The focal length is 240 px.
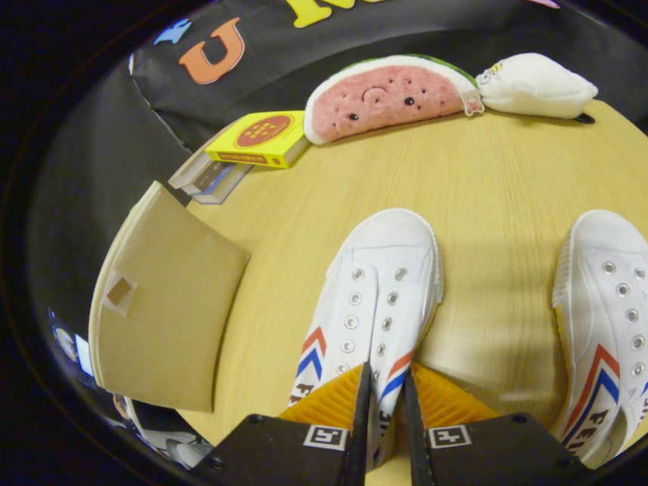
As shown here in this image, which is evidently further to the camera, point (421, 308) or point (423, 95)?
point (423, 95)

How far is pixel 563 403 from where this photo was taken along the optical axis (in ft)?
0.19

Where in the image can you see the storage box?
(160, 312)

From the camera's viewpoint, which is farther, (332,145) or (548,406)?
(332,145)

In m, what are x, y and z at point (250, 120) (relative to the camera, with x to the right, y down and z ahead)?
(-0.217, -0.356, 0.535)

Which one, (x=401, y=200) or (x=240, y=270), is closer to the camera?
(x=401, y=200)

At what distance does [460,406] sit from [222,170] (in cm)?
64.8

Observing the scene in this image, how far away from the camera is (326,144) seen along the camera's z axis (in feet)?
1.40

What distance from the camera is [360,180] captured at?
1.002 feet

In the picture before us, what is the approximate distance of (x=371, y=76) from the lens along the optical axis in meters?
0.28

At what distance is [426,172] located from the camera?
0.836ft

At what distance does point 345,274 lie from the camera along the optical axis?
17.5cm

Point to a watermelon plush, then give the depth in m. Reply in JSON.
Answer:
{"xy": [386, 97], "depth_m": 0.293}

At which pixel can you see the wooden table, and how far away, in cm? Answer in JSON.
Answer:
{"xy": [499, 176], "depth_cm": 19.6}

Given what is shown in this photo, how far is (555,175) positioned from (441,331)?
0.22m

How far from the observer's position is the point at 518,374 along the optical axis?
9.4 cm

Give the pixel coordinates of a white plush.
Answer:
[537,86]

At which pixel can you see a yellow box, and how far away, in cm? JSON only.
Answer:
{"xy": [262, 138], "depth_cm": 46.7}

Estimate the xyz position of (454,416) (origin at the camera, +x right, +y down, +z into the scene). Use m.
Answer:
(0.047, 0.083, 0.064)

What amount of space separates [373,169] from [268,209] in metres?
0.18

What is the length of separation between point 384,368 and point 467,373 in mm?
59

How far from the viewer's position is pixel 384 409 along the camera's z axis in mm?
101
